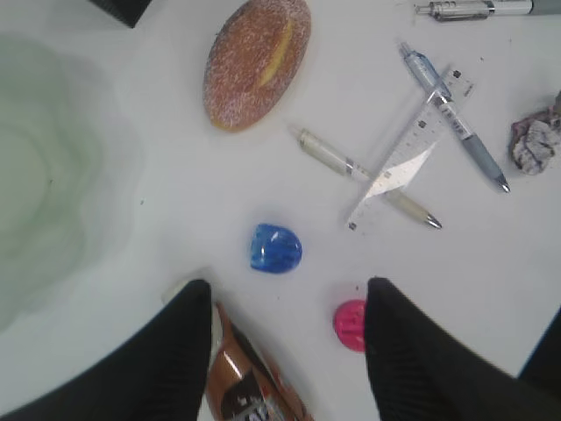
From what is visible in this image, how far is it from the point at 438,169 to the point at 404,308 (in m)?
0.283

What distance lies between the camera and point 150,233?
0.356 metres

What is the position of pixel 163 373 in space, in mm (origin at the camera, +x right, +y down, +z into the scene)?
(-21, 31, 76)

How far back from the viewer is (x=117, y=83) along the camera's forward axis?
14.21 inches

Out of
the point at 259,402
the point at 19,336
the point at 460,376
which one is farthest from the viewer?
the point at 19,336

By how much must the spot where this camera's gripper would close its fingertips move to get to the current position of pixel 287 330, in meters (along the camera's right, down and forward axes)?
(0.003, 0.078, 0.233)

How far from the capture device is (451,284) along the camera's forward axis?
1.166 ft

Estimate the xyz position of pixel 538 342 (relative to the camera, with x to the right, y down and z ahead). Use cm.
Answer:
(21.2, 12.0, 35.8)

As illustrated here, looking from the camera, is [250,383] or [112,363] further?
[250,383]

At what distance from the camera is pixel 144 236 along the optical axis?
0.356m

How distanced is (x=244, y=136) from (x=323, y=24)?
0.115 meters

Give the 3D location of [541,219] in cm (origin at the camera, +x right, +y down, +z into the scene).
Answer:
(21.4, 1.9, 35.8)

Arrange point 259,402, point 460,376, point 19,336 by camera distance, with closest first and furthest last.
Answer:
point 460,376
point 259,402
point 19,336

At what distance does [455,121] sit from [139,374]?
0.338 meters

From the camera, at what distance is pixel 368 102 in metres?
0.361

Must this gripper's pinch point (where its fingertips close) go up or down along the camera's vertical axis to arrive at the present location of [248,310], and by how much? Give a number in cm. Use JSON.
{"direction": "down", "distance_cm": 6.2}

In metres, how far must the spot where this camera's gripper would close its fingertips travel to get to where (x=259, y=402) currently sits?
0.207

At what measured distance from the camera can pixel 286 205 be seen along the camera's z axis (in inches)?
14.06

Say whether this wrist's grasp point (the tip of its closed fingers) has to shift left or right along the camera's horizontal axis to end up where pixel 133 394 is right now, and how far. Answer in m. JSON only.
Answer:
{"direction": "left", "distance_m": 0.025}

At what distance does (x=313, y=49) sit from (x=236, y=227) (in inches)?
6.39

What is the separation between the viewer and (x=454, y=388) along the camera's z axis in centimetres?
7.0

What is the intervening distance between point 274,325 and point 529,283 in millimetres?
212

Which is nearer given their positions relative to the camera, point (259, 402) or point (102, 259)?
point (259, 402)

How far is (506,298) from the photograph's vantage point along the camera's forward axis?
14.00 inches

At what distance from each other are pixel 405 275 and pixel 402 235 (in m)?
0.033

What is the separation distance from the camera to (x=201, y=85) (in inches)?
14.22

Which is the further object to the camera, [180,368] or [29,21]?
[29,21]
